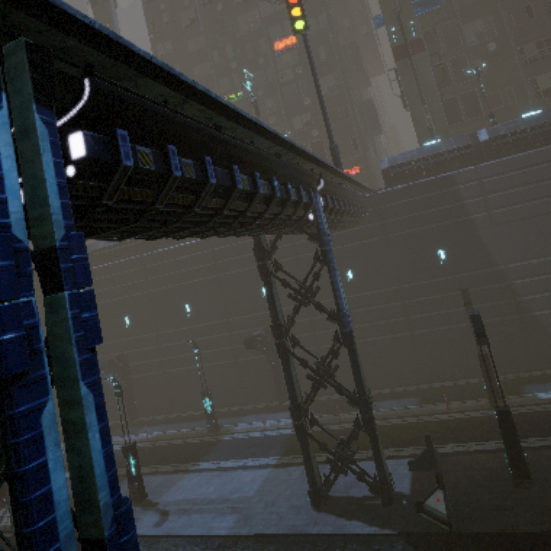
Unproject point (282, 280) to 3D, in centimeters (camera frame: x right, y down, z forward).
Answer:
(21, 8, 1798)

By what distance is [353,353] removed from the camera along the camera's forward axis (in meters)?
17.4

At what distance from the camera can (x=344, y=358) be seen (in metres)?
31.2

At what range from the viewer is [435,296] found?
28829 mm

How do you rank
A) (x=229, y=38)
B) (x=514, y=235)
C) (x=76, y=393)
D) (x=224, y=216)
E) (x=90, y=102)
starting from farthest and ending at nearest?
1. (x=229, y=38)
2. (x=514, y=235)
3. (x=224, y=216)
4. (x=90, y=102)
5. (x=76, y=393)

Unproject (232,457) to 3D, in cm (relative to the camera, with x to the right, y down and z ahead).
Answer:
(-223, 892, 2493)

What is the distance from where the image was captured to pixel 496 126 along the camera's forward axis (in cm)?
2757

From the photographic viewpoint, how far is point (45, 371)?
459 centimetres

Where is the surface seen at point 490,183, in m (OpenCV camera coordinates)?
(12.45, -5.49, 27.09)

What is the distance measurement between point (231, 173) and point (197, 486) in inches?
679

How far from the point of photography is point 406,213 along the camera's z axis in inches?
1136

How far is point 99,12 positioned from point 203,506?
135 feet

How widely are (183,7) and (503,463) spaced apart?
46.6 meters

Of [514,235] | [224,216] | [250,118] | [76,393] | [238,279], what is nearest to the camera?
[76,393]

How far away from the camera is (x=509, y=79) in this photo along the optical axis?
3585 centimetres

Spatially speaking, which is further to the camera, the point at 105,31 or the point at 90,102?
the point at 90,102

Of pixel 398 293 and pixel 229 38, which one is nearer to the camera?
pixel 398 293

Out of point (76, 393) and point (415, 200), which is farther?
point (415, 200)

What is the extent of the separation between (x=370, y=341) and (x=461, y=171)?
11746 mm

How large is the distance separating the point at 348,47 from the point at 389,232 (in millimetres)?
23083

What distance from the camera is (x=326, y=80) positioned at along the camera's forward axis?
40.6m

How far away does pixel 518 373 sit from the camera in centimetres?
2792

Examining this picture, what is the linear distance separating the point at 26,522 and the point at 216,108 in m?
7.06
